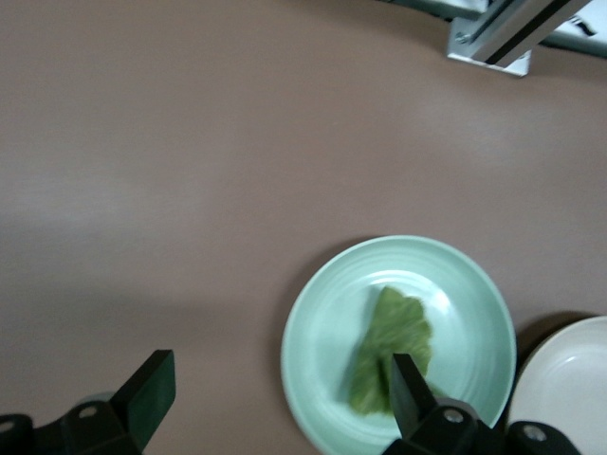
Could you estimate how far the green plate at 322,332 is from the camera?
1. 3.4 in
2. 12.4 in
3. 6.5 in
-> 2
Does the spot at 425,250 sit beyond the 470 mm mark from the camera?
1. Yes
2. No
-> 2
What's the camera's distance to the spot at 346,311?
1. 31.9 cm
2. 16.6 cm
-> 1
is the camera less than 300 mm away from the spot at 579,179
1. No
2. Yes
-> 1
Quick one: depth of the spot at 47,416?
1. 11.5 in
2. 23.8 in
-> 1
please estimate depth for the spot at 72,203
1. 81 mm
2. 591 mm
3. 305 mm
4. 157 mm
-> 3
